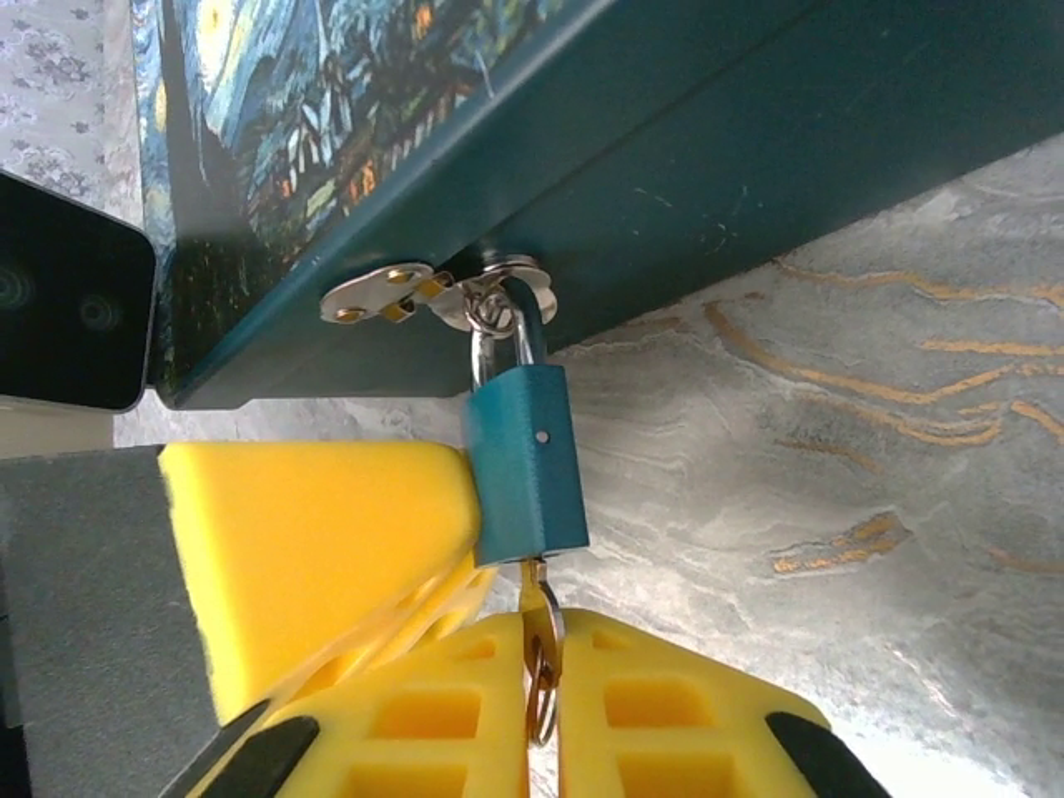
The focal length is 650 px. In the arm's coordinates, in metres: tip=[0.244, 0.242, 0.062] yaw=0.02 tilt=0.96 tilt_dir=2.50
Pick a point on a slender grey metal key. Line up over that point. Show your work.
Slender grey metal key: pixel (541, 624)
Where the gripper would land: (722, 595)
Offset right in the image ≈ 0.007 m, after correcting for the viewing angle (in raw pixels, the point is left of the landing spot)
Offset up in the image ≈ 0.006 m, after correcting for the viewing angle (in raw pixels, the point is below the landing spot)
Image right, in the arm's axes = (cos(yaw), sin(yaw)) = (cos(0.02), sin(0.02)) = (1.000, 0.020)
Image up, in the arm's axes = (-sin(yaw), cos(yaw)) = (-0.020, 1.000)
Move = offset right × image right + offset up × image up = 0.007 × (1.000, 0.020) + 0.006 × (-0.020, 1.000) = (0.007, 0.006) m
Goal = tip + move = (0.244, 0.242) + (0.007, 0.006) = (0.251, 0.248) m
Length of the move = √(0.007² + 0.006²) = 0.009 m
Lined up before moving (within 0.02 m)? 0.009 < 0.02, so yes
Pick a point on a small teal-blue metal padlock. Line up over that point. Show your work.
Small teal-blue metal padlock: pixel (529, 467)
Where the gripper would land: (722, 595)
Offset right in the image ≈ 0.010 m, after correcting for the viewing angle (in raw pixels, the point is left of the landing spot)
Offset up in the image ≈ 0.026 m
Image right, in the arm's axes = (cos(yaw), sin(yaw)) = (cos(0.02), sin(0.02)) = (1.000, 0.020)
Image up, in the arm's axes = (-sin(yaw), cos(yaw)) = (-0.020, 1.000)
Move = offset right × image right + offset up × image up = 0.010 × (1.000, 0.020) + 0.026 × (-0.020, 1.000) = (0.009, 0.026) m
Goal = tip + move = (0.244, 0.242) + (0.009, 0.026) = (0.253, 0.268) m
Length of the move = √(0.009² + 0.026²) = 0.028 m
Lined up before moving (within 0.02 m)? 0.028 ≥ 0.02, so no
